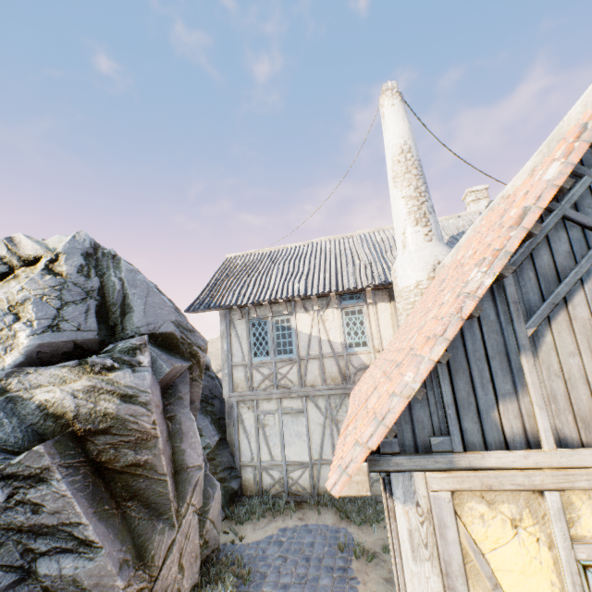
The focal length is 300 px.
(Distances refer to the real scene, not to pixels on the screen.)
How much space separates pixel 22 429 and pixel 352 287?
7.39 meters

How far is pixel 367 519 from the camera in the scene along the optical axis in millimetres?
7090

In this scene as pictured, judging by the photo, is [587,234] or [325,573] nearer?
[587,234]

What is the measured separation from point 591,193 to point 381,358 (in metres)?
4.40

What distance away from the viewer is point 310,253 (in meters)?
11.6

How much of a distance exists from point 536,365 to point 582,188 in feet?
5.10

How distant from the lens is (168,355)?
19.8 ft

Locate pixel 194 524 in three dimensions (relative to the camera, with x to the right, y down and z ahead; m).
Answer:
(-1.78, 4.00, 5.20)

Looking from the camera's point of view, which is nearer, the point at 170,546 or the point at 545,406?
the point at 545,406

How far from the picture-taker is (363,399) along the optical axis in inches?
161

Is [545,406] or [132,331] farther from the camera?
[132,331]

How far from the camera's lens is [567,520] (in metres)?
2.14

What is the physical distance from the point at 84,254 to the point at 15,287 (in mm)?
1328

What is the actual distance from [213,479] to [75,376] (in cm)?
359

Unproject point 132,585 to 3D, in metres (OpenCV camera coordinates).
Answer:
(-2.20, 3.90, 4.00)

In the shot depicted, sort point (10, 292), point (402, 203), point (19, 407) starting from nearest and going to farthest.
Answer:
1. point (19, 407)
2. point (10, 292)
3. point (402, 203)

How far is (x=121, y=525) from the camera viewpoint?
14.3ft

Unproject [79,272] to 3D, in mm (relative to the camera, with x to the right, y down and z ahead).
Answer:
(-4365, -475, 5957)

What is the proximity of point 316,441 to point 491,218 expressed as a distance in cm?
739

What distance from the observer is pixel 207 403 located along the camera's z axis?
9.34m

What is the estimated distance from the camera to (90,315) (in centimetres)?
549

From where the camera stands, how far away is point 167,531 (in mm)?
4754

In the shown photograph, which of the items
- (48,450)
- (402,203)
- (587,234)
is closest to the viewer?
(587,234)
